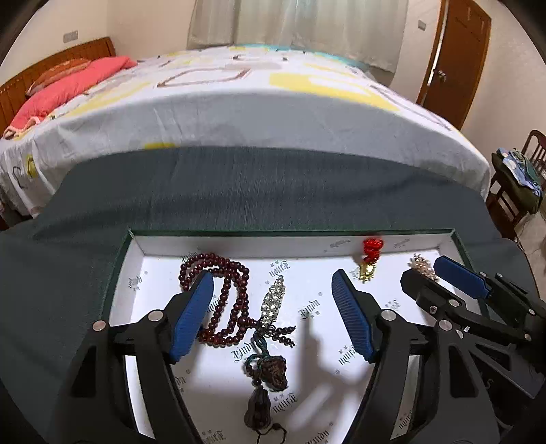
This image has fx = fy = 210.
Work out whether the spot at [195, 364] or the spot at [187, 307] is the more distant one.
The spot at [195, 364]
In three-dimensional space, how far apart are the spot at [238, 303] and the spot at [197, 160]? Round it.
0.22m
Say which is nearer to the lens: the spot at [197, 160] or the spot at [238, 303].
The spot at [238, 303]
